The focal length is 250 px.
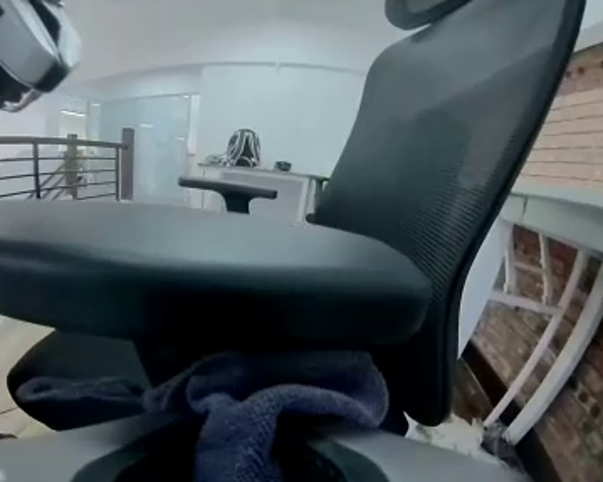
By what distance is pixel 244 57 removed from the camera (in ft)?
9.706

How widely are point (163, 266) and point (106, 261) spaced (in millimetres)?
16

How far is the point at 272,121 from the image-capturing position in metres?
3.110

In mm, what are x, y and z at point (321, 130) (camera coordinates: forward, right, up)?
(3090, 273, 1347)

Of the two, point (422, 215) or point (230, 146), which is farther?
point (230, 146)

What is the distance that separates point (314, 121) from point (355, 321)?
335.0cm

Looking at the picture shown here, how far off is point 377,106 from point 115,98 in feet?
15.120

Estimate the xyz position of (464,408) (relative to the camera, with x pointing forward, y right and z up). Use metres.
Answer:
(0.818, 0.678, -0.615)

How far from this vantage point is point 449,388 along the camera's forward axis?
21.5 centimetres

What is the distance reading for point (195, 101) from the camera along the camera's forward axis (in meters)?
3.417

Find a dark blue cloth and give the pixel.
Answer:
(267, 430)

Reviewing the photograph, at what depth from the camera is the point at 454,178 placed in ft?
0.819

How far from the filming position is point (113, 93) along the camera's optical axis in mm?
3155

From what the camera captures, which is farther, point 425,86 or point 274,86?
point 274,86

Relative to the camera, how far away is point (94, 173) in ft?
9.864

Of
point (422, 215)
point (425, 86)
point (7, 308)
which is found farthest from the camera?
point (425, 86)

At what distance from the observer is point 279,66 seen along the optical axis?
296.7 centimetres

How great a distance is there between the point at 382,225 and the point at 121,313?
1.121ft
